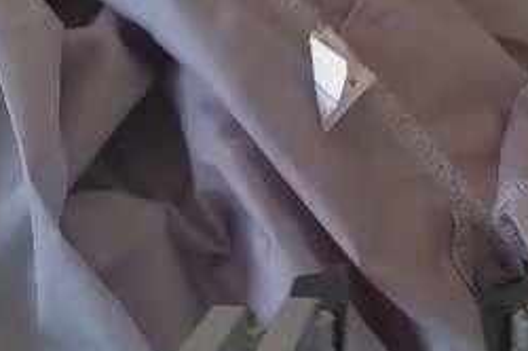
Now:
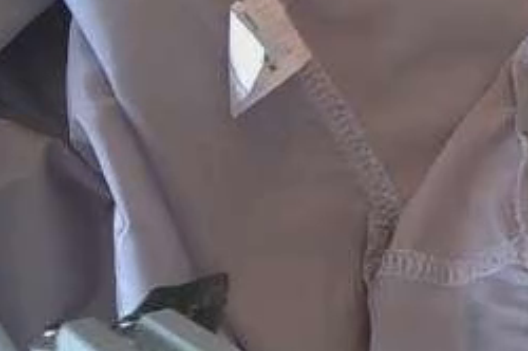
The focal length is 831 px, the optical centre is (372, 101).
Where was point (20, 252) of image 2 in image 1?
[154, 307]
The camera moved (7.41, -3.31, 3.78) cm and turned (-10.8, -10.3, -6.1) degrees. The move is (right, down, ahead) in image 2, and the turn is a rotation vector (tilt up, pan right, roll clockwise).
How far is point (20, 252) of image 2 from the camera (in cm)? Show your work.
Same point in image 1: (154, 307)
Lens distortion: small
Without the rotation = (154, 307) rotated by (10.8, 10.3, 6.1) degrees = (300, 127)
Parallax in x = 300 - 20 = 280 px
Pixels from centre = 300 - 372 = -72 px
Depth = (focal length * move right - pixels from centre * move ahead) / parallax = (831 * 7.41 - (-72) * 3.78) / 280 = (6157.71 - (-272.16)) / 280 = 6429.87 / 280 = 23.0 cm
